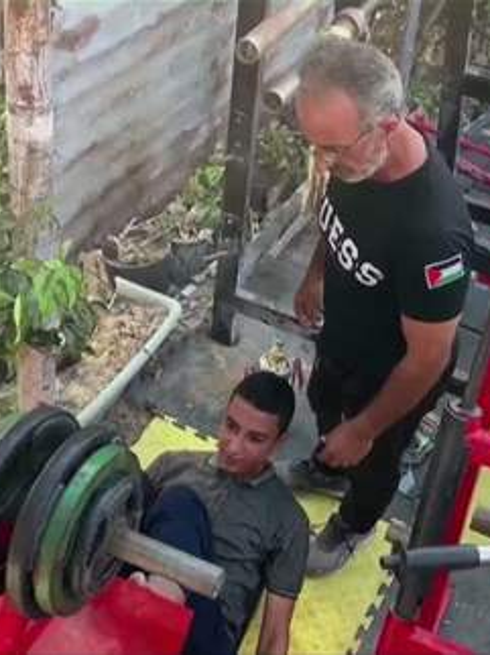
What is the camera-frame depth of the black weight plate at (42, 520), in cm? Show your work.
Edge pixels: (75, 431), (41, 618)
Real size across the line of sight ≈ 33.4 cm
Size in pixels = √((75 − 41)² + (618 − 431)²) = 190 px
Focal length ≈ 1040 px
Distance = focal length × real size ÷ size in pixels = 1040 × 33.4 ÷ 190 = 182.8 cm
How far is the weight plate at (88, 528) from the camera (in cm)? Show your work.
Edge pixels: (122, 444), (54, 616)
Real size across the line of sight ≈ 32.9 cm
Size in pixels = √((122 − 54)² + (616 − 444)²) = 185 px
Distance = focal length × real size ÷ size in pixels = 1040 × 32.9 ÷ 185 = 185.0 cm
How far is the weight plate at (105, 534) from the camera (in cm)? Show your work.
Edge pixels: (135, 472), (86, 600)
Real size across the line of sight ≈ 25.7 cm
Size in pixels = √((135 − 86)² + (600 − 472)²) = 137 px
Distance = focal length × real size ÷ size in pixels = 1040 × 25.7 ÷ 137 = 195.1 cm
